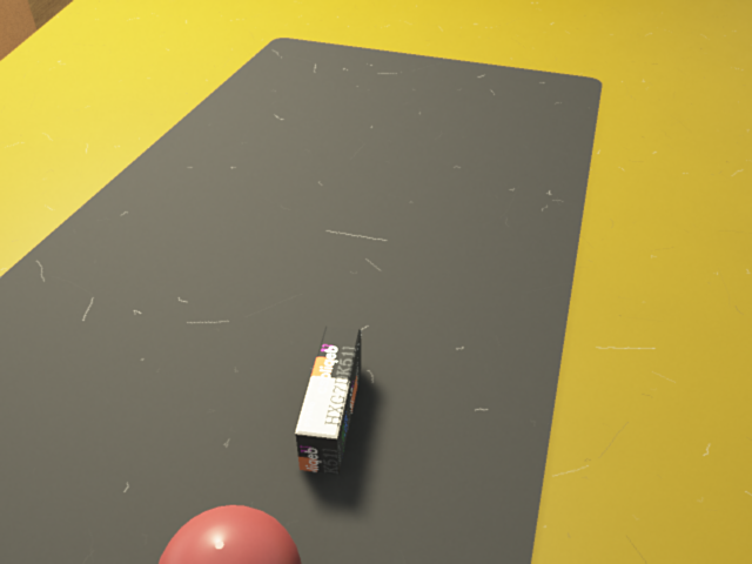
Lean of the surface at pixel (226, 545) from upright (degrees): 83 deg
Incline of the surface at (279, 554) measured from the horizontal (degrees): 48 deg
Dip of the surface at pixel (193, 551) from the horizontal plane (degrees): 22 deg
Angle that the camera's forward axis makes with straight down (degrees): 49 deg
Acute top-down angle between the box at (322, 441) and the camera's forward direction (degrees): 8 deg
